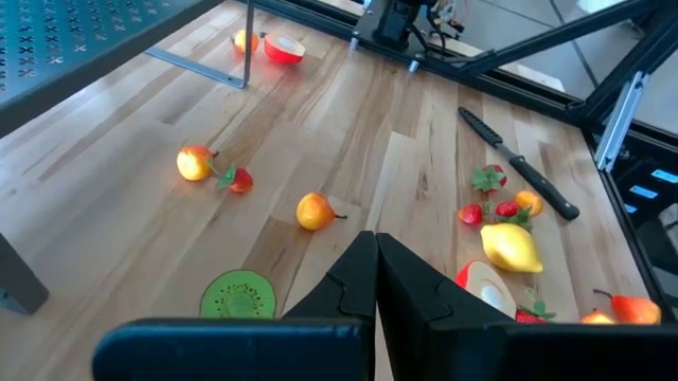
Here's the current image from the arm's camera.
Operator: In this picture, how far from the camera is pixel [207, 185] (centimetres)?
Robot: The camera is 31.8 centimetres from pixel [207, 185].
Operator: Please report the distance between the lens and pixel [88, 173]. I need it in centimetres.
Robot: Its depth is about 29.5 centimetres.
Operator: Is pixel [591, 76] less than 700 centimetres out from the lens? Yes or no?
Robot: yes
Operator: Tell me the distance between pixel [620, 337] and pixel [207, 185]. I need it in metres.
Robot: Just about 0.323 metres.
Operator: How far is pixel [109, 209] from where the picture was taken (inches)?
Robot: 11.0 inches.
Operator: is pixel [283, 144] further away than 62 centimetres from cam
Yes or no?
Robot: no
